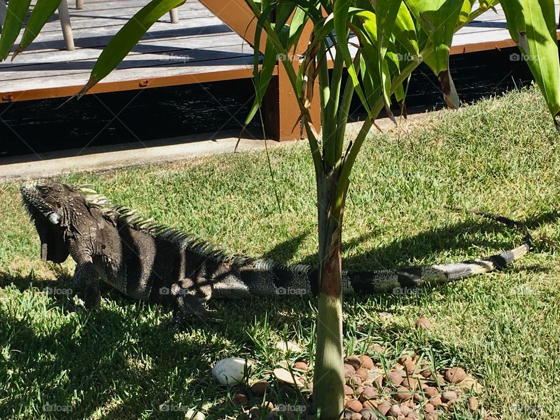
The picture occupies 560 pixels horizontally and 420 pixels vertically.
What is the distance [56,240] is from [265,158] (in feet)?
6.98

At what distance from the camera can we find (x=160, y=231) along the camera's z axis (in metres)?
3.92

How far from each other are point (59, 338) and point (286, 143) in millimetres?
3051

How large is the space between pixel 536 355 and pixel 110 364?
6.58ft

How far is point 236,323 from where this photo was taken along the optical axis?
346cm

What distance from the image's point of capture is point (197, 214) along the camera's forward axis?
15.1 ft

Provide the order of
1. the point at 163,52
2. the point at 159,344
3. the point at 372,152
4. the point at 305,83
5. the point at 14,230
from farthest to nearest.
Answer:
the point at 163,52 → the point at 372,152 → the point at 14,230 → the point at 159,344 → the point at 305,83

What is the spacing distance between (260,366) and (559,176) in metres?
3.00

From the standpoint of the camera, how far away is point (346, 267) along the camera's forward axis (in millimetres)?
3928

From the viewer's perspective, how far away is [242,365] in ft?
9.69

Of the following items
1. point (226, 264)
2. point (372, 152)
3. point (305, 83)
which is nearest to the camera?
point (305, 83)

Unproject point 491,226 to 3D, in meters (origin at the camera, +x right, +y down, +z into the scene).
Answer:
(1.41, 0.11, 4.27)

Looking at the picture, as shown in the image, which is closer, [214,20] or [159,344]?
[159,344]

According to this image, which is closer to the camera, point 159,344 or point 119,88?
point 159,344

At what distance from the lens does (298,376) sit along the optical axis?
9.63ft

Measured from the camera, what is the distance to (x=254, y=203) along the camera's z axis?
4699mm

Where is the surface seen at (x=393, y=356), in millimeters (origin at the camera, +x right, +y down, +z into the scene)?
(541, 694, 3063)

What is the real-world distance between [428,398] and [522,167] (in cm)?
278

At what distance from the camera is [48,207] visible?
145 inches

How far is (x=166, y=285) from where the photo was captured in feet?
12.4

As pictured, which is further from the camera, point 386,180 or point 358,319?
point 386,180

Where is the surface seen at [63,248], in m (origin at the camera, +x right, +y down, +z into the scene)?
(-1.27, 0.23, 3.79)

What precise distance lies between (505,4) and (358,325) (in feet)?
7.07
